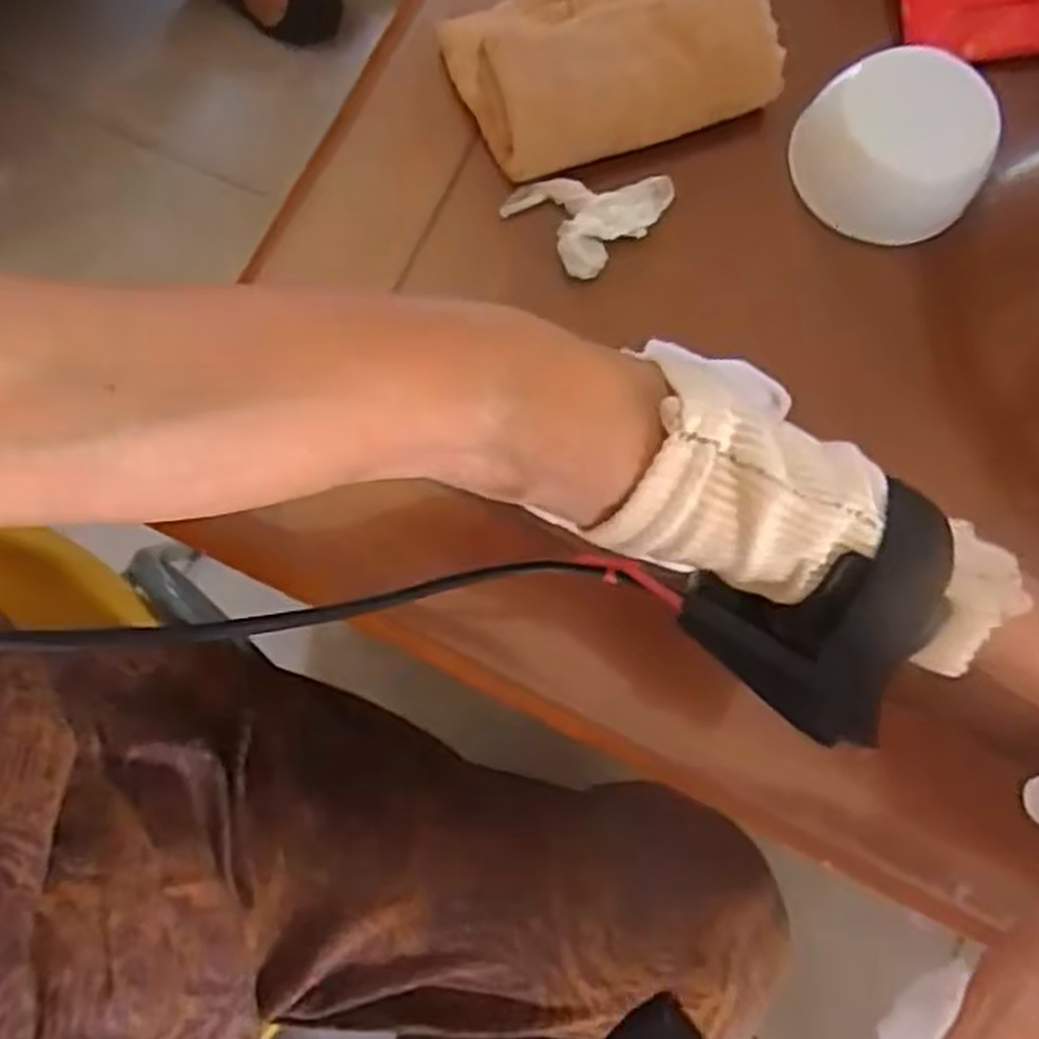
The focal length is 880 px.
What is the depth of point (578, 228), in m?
0.448
